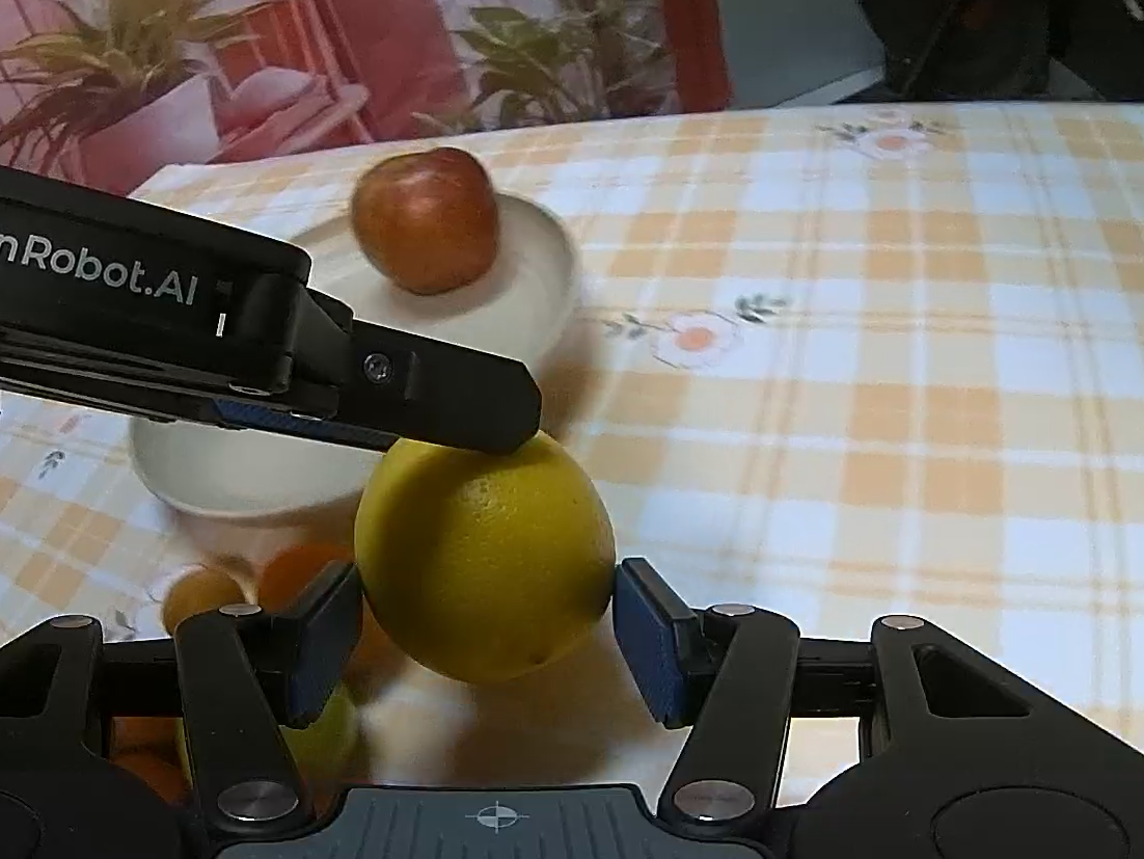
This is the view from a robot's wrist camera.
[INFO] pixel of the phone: no phone visible
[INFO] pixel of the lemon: (488,560)
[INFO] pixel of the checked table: (991,394)
